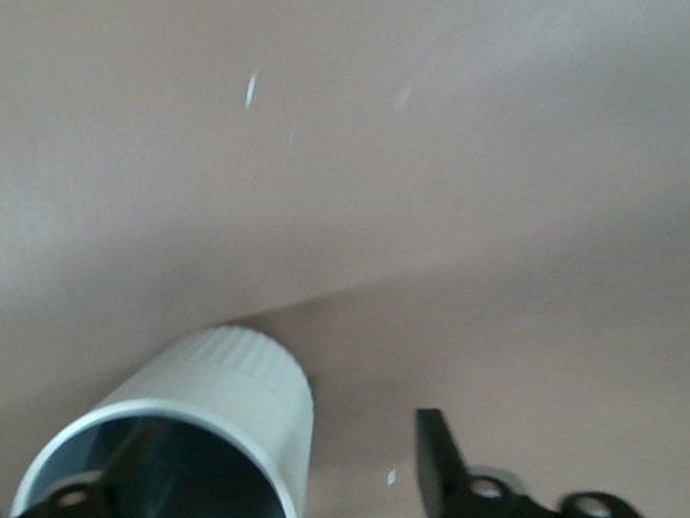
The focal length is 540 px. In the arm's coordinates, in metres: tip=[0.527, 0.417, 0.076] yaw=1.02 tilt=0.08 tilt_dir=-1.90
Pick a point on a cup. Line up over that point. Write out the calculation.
Cup: at (240, 412)
Going straight down, the gripper lands at: (294, 430)
Gap right in the picture ≈ -0.016 m
Gap up in the picture ≈ 0.007 m
Picture right, in the arm's axes = (cos(yaw), sin(yaw)) = (cos(1.02), sin(1.02)) = (0.523, 0.852)
Picture up, in the arm's axes = (-sin(yaw), cos(yaw)) = (-0.852, 0.523)
Move = gap right × picture right + gap up × picture up = -0.016 × (0.523, 0.852) + 0.007 × (-0.852, 0.523) = (-0.014, -0.010) m
Target = tip + move = (0.527, 0.417) + (-0.014, -0.010) = (0.513, 0.407) m
Distance to move = √((-0.014)² + (-0.010)²) = 0.017 m
Lined up to begin with (within 0.02 m)? 0.017 < 0.02, so yes
